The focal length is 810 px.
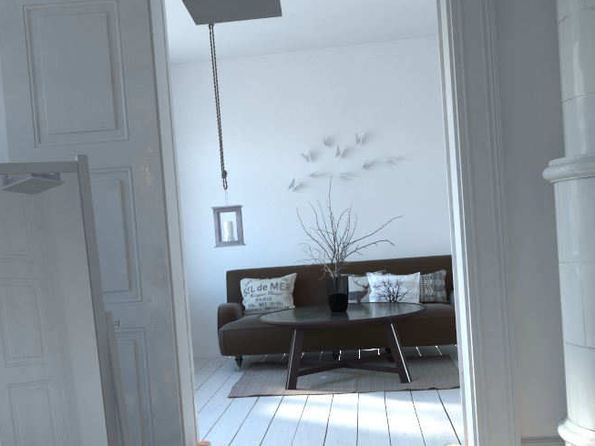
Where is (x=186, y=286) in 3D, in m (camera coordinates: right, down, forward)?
(-0.54, 0.31, 3.91)

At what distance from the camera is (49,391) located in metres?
2.83

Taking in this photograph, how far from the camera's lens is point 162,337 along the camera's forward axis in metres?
3.56

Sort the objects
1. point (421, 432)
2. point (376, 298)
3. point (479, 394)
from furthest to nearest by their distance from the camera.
1. point (376, 298)
2. point (421, 432)
3. point (479, 394)

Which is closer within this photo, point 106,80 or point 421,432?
point 106,80

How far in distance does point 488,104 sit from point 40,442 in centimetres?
225

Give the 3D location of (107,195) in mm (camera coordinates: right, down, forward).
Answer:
(-844, -124, 3547)

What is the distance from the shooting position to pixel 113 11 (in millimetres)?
3571

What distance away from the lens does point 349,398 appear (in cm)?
541

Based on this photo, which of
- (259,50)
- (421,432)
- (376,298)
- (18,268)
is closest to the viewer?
(18,268)

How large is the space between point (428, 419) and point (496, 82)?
6.92 ft

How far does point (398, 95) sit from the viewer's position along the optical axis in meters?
7.54

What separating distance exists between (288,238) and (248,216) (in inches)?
17.2

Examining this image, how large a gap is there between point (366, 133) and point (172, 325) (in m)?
4.36

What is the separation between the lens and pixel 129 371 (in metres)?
3.54

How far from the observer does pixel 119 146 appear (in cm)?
355

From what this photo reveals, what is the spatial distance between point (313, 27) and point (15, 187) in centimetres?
436

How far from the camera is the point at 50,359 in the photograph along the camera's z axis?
2.85m

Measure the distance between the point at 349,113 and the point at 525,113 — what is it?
410cm

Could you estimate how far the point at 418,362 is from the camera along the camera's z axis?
662 cm

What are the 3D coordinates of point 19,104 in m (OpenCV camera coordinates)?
(-1.23, -0.53, 3.52)

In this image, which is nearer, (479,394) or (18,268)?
(18,268)

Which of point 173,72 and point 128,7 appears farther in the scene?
point 173,72
